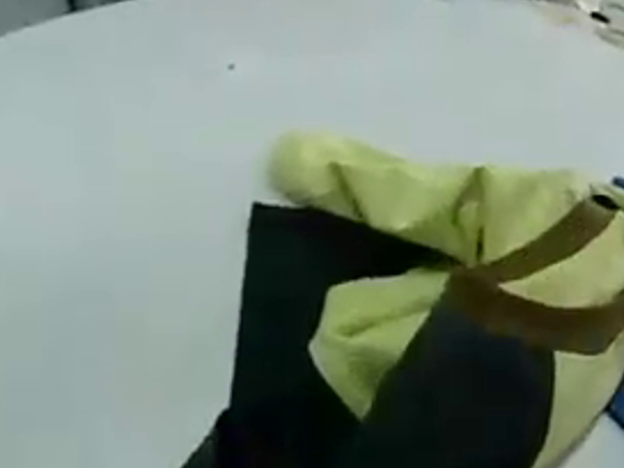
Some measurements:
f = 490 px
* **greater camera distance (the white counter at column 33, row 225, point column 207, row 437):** the white counter at column 33, row 225
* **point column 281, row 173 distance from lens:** 0.317 meters
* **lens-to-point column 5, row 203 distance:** 0.300 meters
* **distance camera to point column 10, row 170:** 0.336 meters
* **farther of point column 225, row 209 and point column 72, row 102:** point column 72, row 102
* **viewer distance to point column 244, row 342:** 0.211 meters
